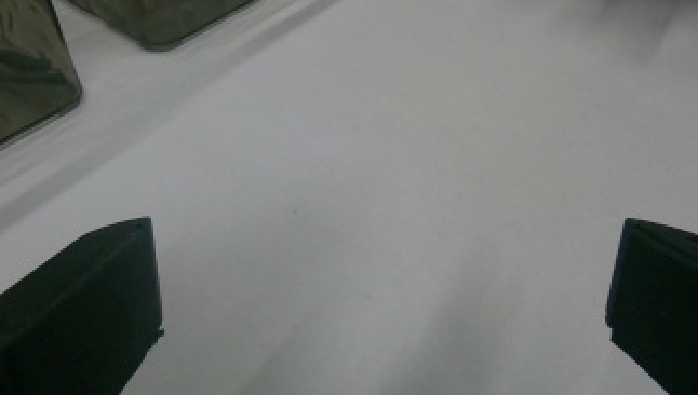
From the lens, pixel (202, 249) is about 14.8 cm away.
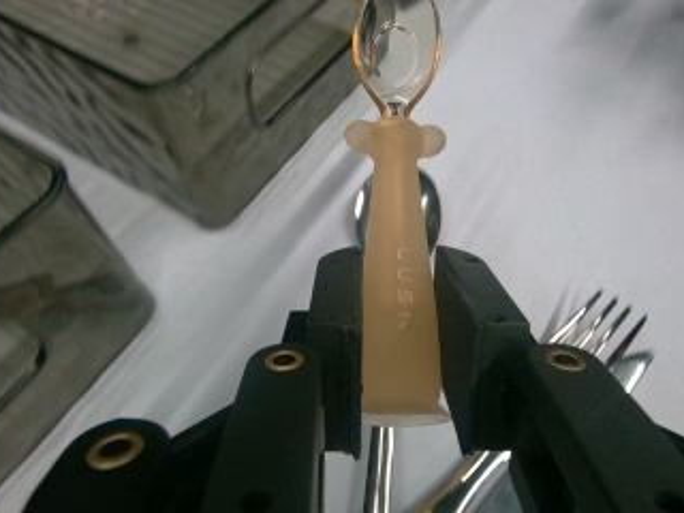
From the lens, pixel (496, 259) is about 19.4 cm away.
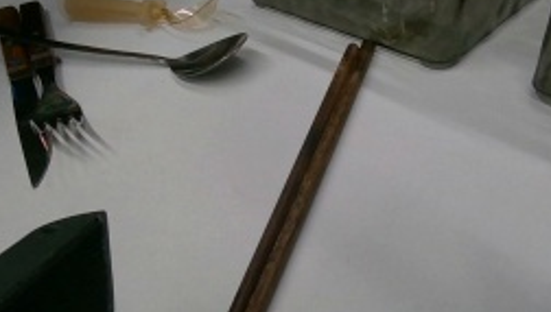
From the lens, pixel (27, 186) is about 22.5 cm away.
